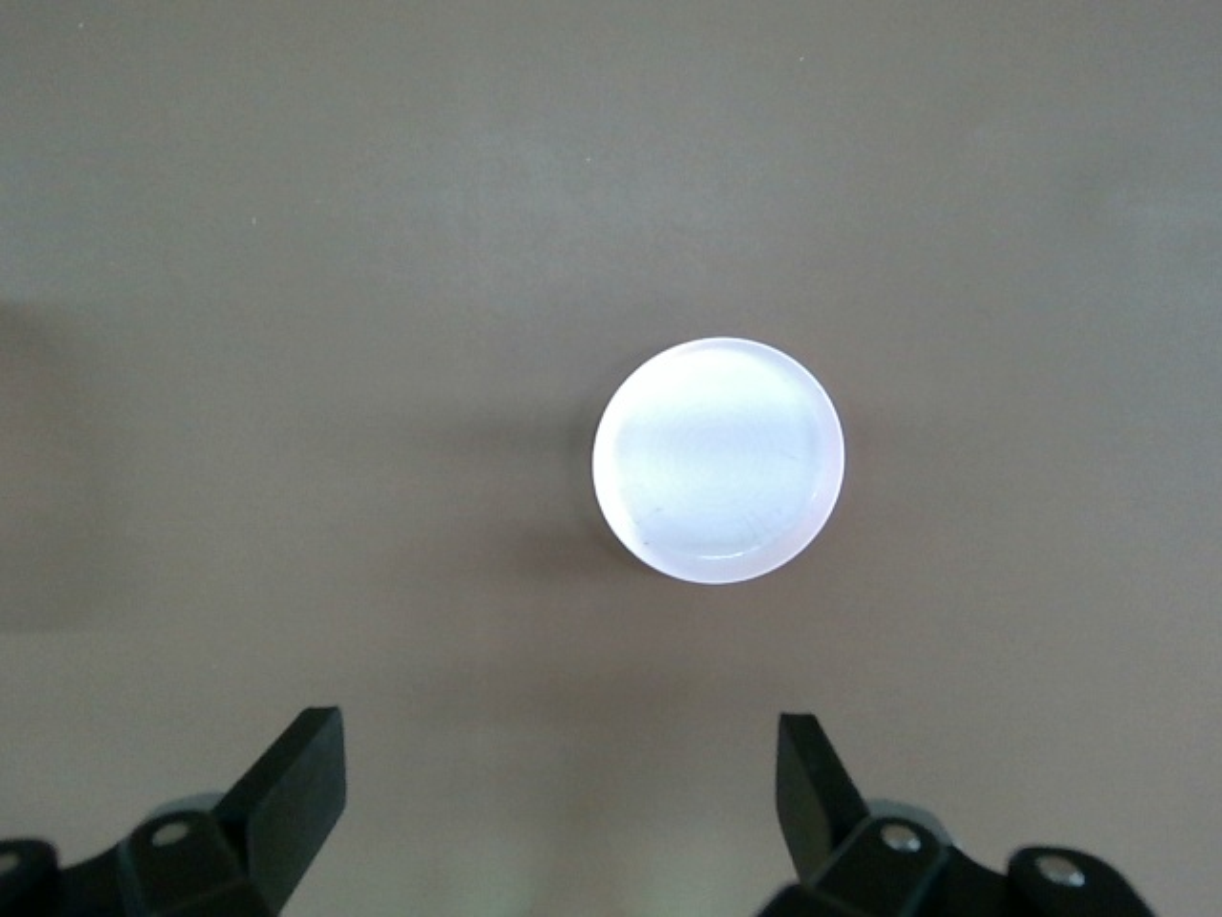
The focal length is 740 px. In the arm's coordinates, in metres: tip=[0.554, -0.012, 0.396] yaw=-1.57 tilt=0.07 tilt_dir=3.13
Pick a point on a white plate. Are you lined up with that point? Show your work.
White plate: at (718, 444)
Spot straight below the gripper: (595, 446)
Gap right in the image ≈ 0.091 m
Gap up in the image ≈ -0.002 m
Image right, in the arm's axes = (cos(yaw), sin(yaw)) = (cos(-1.57), sin(-1.57)) = (0.001, -1.000)
Image up, in the arm's axes = (-sin(yaw), cos(yaw)) = (1.000, 0.001)
Move = gap right · image right + gap up · image up = 0.091 · (0.001, -1.000) + (-0.002) · (1.000, 0.001) = (-0.002, -0.091) m
Target = tip + move = (0.554, -0.012) + (-0.002, -0.091) = (0.552, -0.103) m
Distance to move = √((-0.002)² + (-0.091)²) = 0.091 m
Lined up (within 0.02 m)? 0.091 ≥ 0.02, so no
